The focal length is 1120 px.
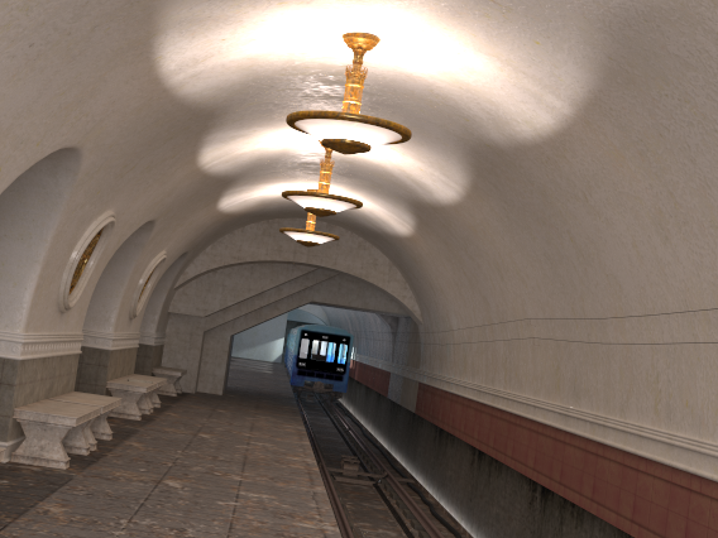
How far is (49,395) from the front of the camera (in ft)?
40.0

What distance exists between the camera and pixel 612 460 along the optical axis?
10.5m

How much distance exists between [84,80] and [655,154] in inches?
158

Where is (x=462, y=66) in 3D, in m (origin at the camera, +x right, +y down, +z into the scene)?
(0.83, -1.64, 9.10)

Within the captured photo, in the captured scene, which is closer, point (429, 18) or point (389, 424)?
point (429, 18)

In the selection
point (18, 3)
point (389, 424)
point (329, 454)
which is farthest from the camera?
point (389, 424)

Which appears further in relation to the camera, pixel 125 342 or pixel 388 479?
pixel 388 479

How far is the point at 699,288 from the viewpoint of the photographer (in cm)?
829

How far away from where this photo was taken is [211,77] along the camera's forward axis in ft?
31.9

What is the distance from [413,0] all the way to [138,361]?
15696 mm

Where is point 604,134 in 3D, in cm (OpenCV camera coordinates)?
(181, -100, 845)

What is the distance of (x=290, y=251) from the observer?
23250mm

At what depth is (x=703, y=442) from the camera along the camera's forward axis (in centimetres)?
838

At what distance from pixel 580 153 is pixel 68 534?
4.93 meters

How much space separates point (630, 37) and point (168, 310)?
59.4ft

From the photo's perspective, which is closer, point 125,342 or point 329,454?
point 125,342

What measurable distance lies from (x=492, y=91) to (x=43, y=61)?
3.95m

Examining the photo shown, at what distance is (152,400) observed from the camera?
19346 mm

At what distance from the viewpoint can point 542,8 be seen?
23.6ft

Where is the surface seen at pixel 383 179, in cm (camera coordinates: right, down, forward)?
(34, -125, 1572)

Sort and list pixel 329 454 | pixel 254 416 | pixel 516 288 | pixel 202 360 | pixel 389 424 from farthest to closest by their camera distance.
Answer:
pixel 389 424 > pixel 329 454 > pixel 202 360 > pixel 254 416 > pixel 516 288

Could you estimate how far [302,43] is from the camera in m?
9.22

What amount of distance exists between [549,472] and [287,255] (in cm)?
1149
